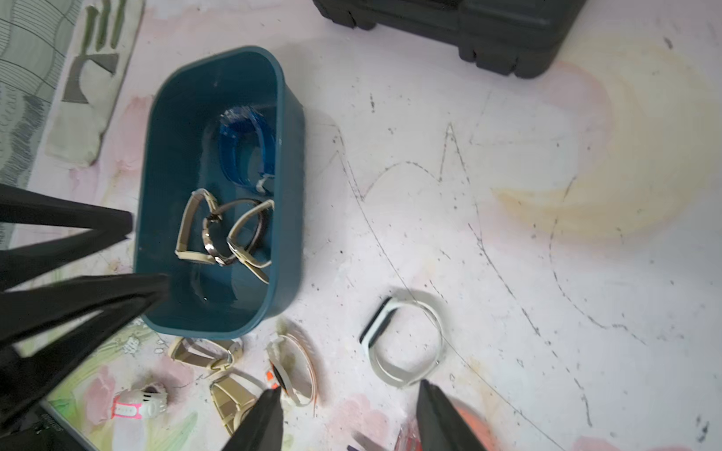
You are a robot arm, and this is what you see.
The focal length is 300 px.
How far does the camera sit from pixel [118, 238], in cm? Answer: I'd say 17.3 cm.
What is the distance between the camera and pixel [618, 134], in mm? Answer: Somewhere near 229 mm.
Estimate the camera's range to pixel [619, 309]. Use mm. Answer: I'd say 212 mm.
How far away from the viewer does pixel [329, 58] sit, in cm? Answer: 32.0 cm or so.
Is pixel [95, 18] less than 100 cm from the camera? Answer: Yes.
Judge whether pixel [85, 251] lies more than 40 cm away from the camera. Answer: No.
